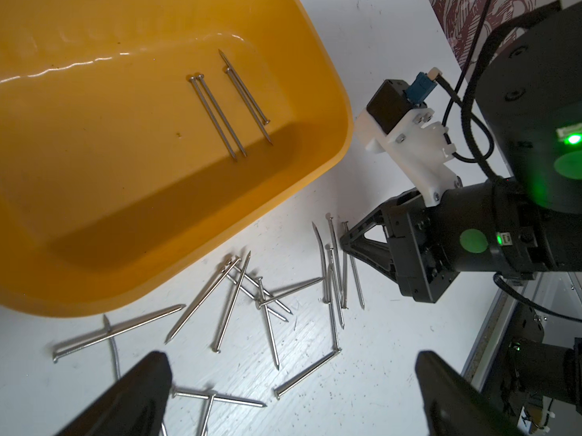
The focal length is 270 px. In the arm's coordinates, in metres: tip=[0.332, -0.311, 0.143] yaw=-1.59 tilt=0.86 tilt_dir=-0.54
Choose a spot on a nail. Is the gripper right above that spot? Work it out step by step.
Nail: pixel (229, 265)
Where the gripper would land: (211, 320)
Offset right in the image ≈ 0.009 m
Offset up in the image ≈ 0.039 m
Image right, in the arm's axes = (cos(yaw), sin(yaw)) = (cos(-1.59), sin(-1.59)) = (-0.019, -1.000)
Image up, in the arm's axes = (-sin(yaw), cos(yaw)) = (1.000, -0.019)
Move = offset right × image right + offset up × image up = 0.009 × (-0.019, -1.000) + 0.039 × (1.000, -0.019) = (0.039, -0.010) m
Goal = tip + move = (0.332, -0.311) + (0.039, -0.010) = (0.371, -0.321) m
Distance to move = √(0.039² + (-0.010)²) = 0.040 m
Lined up (within 0.02 m)? 0.040 ≥ 0.02, so no
